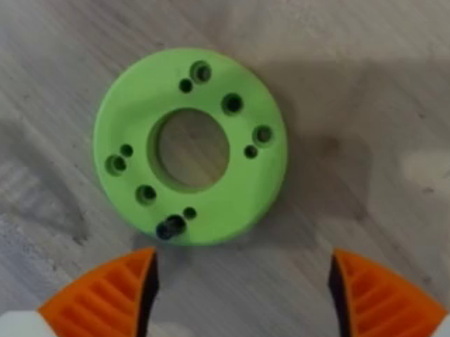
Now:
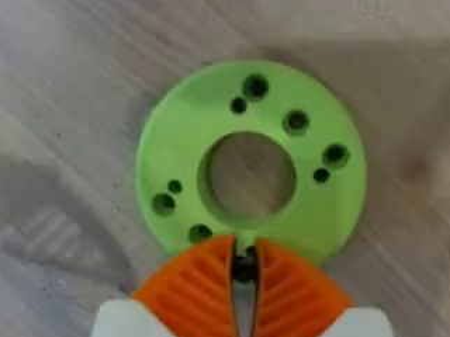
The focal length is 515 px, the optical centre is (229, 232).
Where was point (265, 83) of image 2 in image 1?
[208, 69]
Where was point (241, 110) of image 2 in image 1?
[187, 90]
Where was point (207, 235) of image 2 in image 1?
[151, 196]
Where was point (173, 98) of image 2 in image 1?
[130, 74]
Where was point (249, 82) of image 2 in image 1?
[196, 67]
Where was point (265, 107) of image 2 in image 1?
[207, 89]
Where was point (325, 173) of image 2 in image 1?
[254, 150]
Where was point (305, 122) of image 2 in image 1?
[240, 105]
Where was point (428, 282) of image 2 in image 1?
[337, 244]
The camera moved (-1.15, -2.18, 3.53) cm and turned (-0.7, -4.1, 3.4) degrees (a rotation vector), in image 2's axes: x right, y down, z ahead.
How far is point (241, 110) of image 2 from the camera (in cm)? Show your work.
Match in image 1: (187, 90)
Lens distortion: small
With the camera's turn undone = (187, 90) rotated by (0.7, 4.1, -3.4) degrees = (215, 85)
Disparity in x = 215 − 241 = -26 px
Pixels from centre = 215 − 229 = -14 px
Depth = (focal length × move right − pixels from centre × move ahead) / disparity = (515 × (-1.15) − (-14) × 3.53) / (-26) = (-592.25 − (-49.42)) / (-26) = -542.83 / (-26) = 20.9 cm
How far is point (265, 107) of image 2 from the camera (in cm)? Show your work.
Match in image 1: (207, 89)
Lens distortion: small
With the camera's turn undone = (207, 89) rotated by (0.7, 4.1, -3.4) degrees = (235, 83)
Disparity in x = 235 − 265 = -30 px
Pixels from centre = 235 − 229 = 6 px
Depth = (focal length × move right − pixels from centre × move ahead) / disparity = (515 × (-1.15) − 6 × 3.53) / (-30) = (-592.25 − 21.18) / (-30) = -613.43 / (-30) = 20.4 cm
